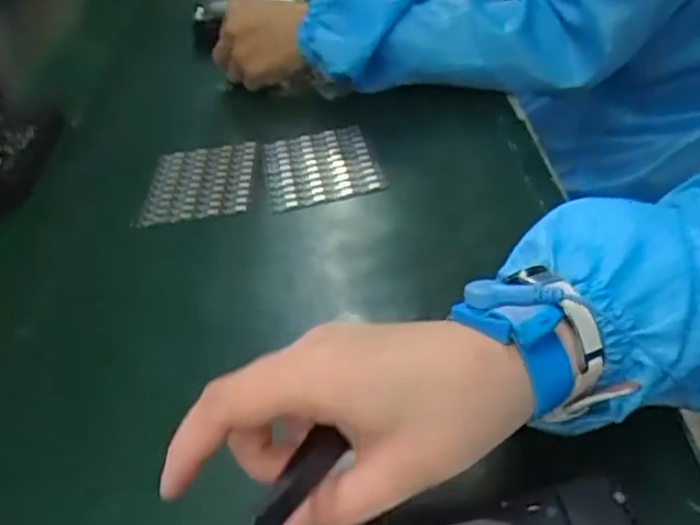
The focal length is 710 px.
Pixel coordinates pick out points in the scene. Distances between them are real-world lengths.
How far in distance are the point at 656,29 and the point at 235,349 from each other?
434 mm

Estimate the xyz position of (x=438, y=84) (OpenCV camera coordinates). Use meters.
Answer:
(0.072, -0.145, 0.577)

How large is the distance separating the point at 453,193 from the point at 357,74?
0.482 feet

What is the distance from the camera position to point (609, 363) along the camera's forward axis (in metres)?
0.272

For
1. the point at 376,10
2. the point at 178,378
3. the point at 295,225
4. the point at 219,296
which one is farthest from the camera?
the point at 376,10

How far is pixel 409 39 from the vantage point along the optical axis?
1.791 feet

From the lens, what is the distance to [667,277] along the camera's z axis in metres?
0.275

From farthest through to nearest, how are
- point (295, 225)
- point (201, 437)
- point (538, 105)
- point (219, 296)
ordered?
point (538, 105) > point (295, 225) > point (219, 296) > point (201, 437)

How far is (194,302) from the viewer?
1.386 ft

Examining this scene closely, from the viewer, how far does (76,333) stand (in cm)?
41.6

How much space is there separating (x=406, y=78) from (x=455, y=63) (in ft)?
0.146

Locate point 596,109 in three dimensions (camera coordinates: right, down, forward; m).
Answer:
(0.238, -0.147, 0.681)

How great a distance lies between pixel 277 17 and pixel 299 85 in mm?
59

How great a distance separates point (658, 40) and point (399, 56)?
0.233m

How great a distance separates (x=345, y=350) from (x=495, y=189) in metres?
0.276

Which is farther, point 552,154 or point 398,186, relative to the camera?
point 552,154

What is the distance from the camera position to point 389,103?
585mm

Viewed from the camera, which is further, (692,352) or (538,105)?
(538,105)

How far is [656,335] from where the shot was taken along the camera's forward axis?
0.270m

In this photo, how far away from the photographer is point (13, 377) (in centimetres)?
39.8

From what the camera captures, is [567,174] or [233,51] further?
[567,174]

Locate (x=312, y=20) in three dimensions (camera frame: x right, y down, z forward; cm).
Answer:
(-3.1, -19.7, 57.7)

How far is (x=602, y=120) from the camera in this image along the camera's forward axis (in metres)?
0.691
